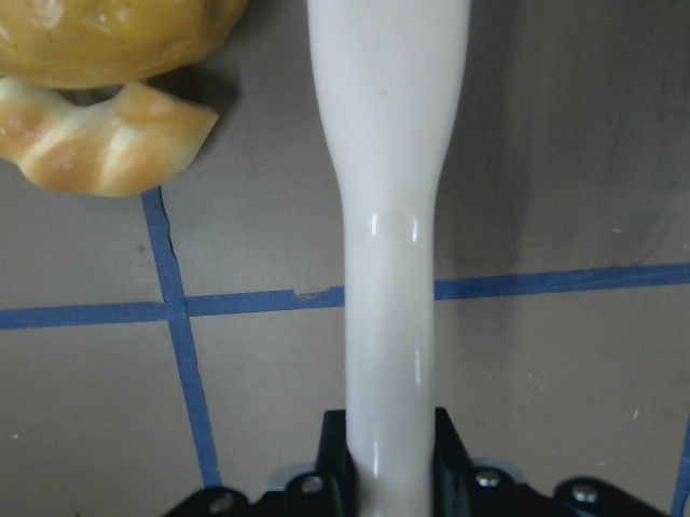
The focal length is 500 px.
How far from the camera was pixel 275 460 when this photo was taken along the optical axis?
0.255 meters

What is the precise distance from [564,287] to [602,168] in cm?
5.3

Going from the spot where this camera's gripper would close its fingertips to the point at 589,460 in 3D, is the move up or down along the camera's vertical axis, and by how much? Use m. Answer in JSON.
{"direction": "down", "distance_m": 0.044}

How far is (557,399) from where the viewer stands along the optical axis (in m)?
0.240

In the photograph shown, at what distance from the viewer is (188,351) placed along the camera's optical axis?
0.235m

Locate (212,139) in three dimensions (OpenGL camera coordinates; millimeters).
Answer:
(-54, 49, -202)

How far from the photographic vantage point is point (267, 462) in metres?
0.256

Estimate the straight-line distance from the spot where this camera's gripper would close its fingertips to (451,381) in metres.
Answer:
0.086

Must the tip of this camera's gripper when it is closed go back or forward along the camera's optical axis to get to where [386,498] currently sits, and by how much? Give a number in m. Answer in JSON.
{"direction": "back", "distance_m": 0.036}

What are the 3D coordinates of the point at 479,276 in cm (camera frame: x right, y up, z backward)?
(5.8, -0.7, -21.9)

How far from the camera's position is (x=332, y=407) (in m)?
0.244

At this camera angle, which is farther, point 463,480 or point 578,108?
point 578,108

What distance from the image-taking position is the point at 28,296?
227 millimetres

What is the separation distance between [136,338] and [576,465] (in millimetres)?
226

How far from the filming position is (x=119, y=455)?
256mm

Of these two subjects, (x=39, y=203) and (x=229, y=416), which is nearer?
(x=39, y=203)

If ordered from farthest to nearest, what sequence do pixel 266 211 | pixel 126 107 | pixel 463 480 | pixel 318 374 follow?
pixel 318 374 → pixel 266 211 → pixel 126 107 → pixel 463 480

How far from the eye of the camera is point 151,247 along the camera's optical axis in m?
0.218

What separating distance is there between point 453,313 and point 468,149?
0.240ft

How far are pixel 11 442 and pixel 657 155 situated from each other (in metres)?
0.331

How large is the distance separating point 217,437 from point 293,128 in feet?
0.516

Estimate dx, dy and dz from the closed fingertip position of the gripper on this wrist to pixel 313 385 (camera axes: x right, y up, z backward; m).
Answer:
(-0.028, -0.002, -0.079)

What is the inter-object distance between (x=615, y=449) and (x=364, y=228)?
0.681ft

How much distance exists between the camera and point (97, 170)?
0.182 m

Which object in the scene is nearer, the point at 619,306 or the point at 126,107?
the point at 126,107

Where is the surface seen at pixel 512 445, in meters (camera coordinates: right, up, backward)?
(0.083, -0.093, -0.249)

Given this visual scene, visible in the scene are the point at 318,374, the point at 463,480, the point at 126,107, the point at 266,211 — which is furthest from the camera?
the point at 318,374
